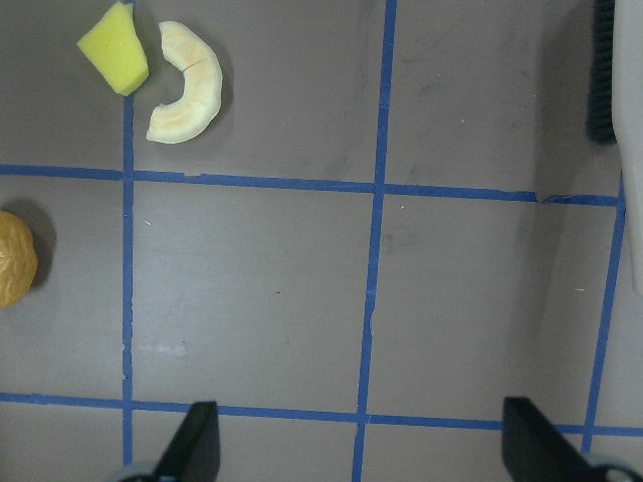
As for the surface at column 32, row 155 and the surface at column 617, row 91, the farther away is the surface at column 32, row 155.
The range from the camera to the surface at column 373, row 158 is 0.447 m.
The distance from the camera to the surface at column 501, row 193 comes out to 0.450 m.
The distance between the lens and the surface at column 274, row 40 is 0.434 m.
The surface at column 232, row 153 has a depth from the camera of 0.449 m.
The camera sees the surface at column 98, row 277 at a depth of 0.467 m.
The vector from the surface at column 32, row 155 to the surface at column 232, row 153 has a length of 0.195 m.
